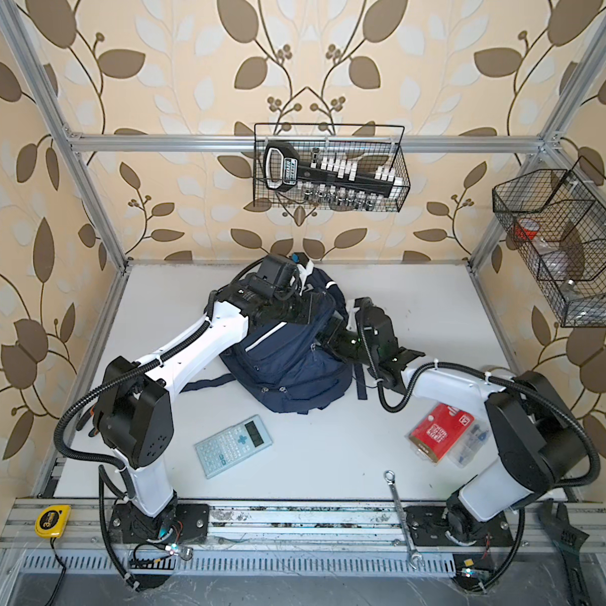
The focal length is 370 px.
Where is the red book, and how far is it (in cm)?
(442, 428), 86.6 cm
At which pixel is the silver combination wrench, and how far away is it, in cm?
(416, 558), 71.1 cm
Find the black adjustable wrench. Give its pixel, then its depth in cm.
(566, 538), 72.3 cm
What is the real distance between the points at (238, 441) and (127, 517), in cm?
26.6
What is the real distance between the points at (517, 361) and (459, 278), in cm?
30.2
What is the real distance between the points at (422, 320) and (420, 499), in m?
0.485
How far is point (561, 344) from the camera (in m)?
0.900
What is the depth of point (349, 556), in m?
0.721
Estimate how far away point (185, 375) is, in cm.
50.4
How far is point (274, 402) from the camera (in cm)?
86.0
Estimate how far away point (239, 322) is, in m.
0.582
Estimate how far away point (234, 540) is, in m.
0.735
